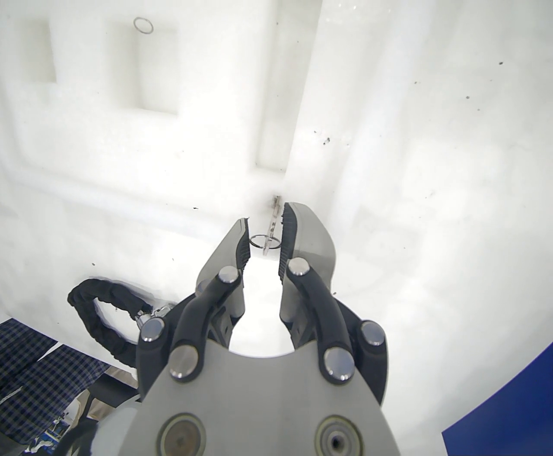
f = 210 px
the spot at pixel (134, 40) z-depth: 0.11 metres
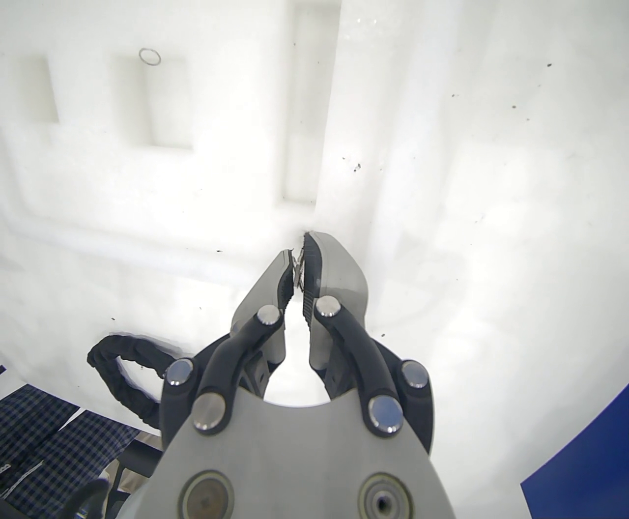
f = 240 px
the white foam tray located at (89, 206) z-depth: 0.17 metres
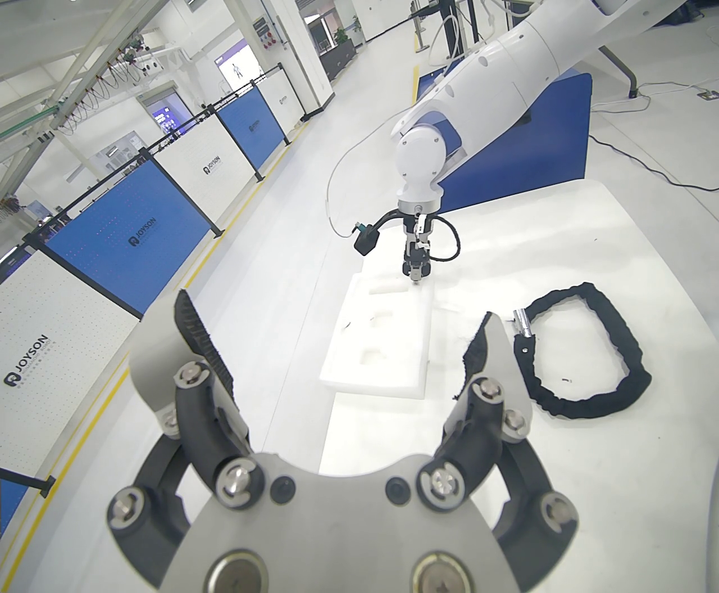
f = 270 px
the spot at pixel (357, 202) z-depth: 2.38 metres
